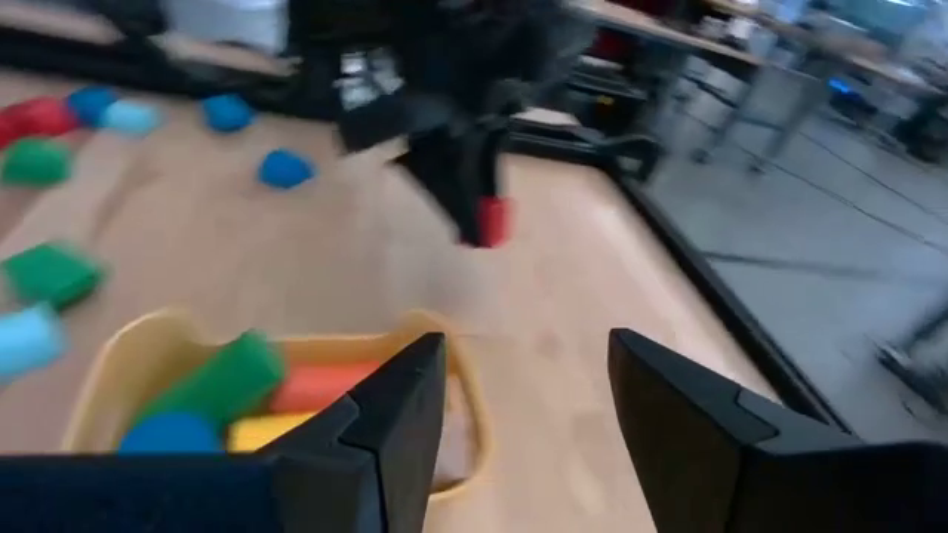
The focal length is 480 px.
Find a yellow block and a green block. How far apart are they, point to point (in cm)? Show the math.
Yellow block: pixel (255, 431), depth ≈ 21.3 cm
Green block: pixel (225, 390), depth ≈ 21.1 cm
Gap across the image ≈ 2.3 cm
Depth gap = 21.3 - 21.1 = 0.2 cm
Distance = √(gap across the image² + depth gap²) = √(2.3² + 0.2²) = 2.3 cm
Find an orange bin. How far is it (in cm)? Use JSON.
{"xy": [156, 350], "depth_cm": 21.3}
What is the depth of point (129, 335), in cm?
20.0
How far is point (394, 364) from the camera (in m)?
0.088
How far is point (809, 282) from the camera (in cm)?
255.3
